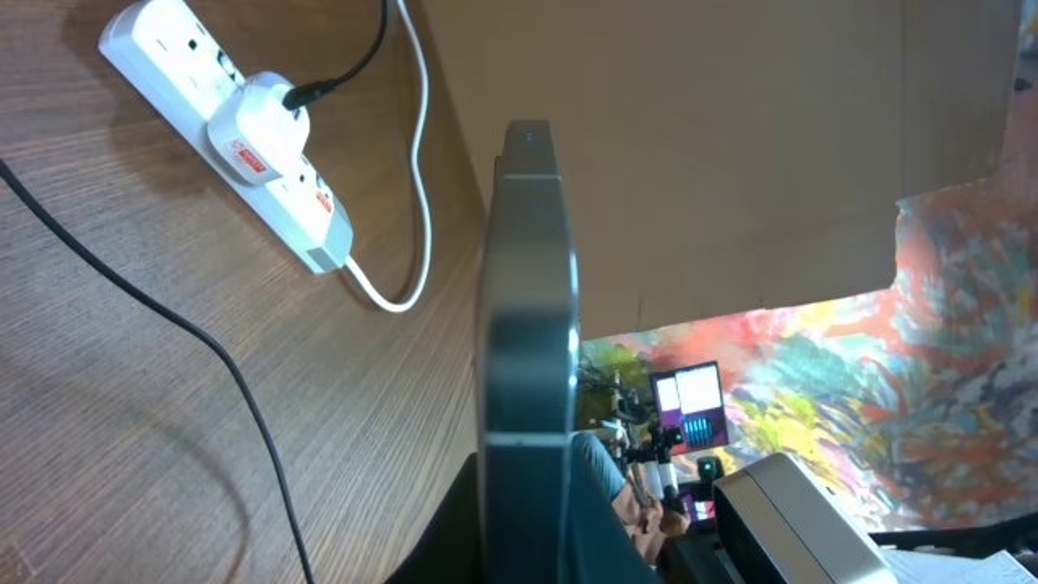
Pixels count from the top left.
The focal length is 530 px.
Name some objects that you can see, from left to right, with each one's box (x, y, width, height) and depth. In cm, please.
- white power strip: [99, 0, 255, 273], 29.0 cm
- white power adapter: [208, 71, 102, 114], 31.5 cm
- black cable: [282, 0, 107, 110], 33.2 cm
- cardboard box: [423, 0, 597, 337], 82.7 cm
- computer monitor: [652, 362, 76, 94], 255.1 cm

